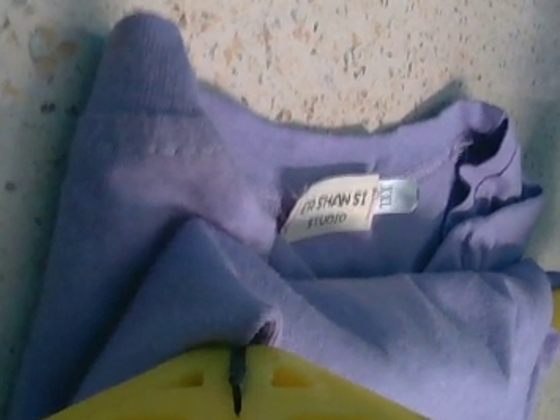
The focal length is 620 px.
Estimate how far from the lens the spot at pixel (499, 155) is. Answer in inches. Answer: 9.7in.
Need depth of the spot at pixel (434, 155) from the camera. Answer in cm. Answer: It's roughly 21.7cm from the lens.
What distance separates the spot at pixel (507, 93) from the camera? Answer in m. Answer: The spot at pixel (507, 93) sits about 0.282m away.
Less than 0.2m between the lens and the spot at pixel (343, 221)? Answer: Yes
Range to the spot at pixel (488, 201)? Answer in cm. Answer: Looks like 25.3cm.
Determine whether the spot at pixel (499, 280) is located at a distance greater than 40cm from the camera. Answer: No
